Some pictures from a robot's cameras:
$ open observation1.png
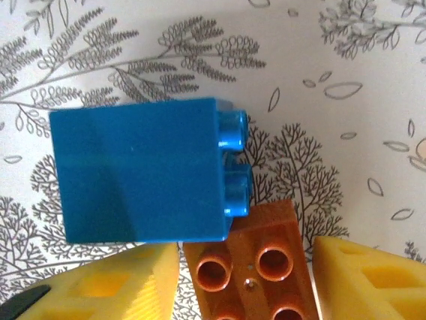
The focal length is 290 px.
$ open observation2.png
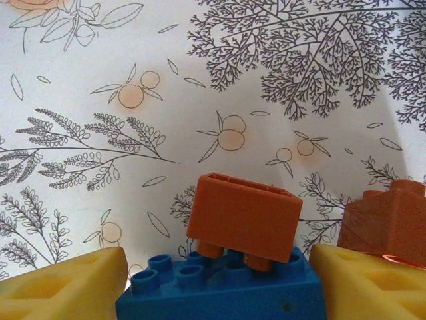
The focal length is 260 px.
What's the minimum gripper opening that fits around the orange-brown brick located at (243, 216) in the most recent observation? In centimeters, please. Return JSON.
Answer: {"result_cm": 3.0}
